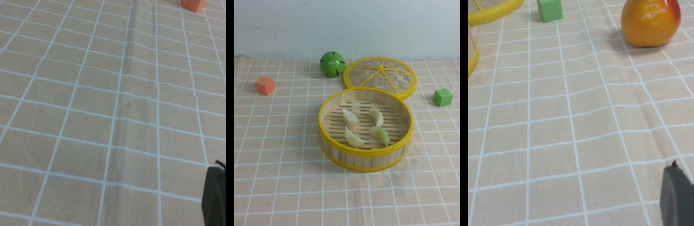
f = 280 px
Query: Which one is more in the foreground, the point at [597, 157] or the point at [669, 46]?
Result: The point at [597, 157]
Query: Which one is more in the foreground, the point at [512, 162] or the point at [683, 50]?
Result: The point at [512, 162]
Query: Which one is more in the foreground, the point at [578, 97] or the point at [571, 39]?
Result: The point at [578, 97]
